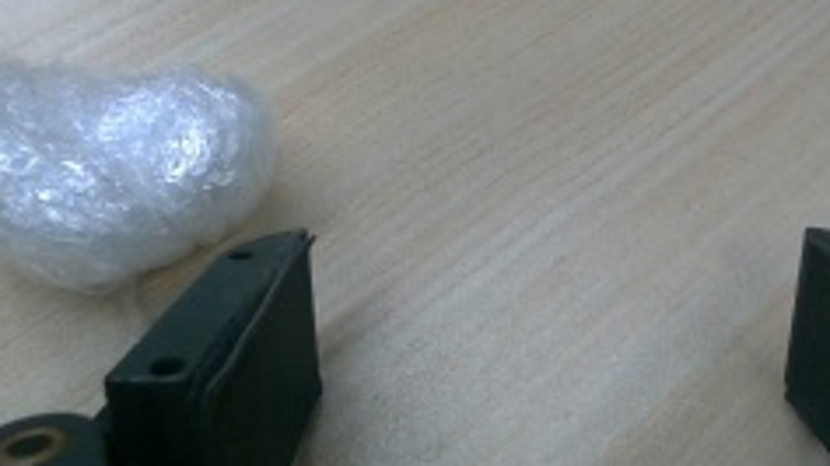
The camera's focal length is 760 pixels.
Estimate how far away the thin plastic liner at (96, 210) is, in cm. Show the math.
Actual span ~ 3.0 cm
Edges: (91, 290), (106, 80)
Span in the image = sqrt((106 - 91)**2 + (290 - 80)**2) = 211 px
Depth = focal length * actual span / span in the image = 760 * 3.0 / 211 = 10.8 cm
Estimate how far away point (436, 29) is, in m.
0.14
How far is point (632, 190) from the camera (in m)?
0.12
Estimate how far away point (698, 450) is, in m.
0.10
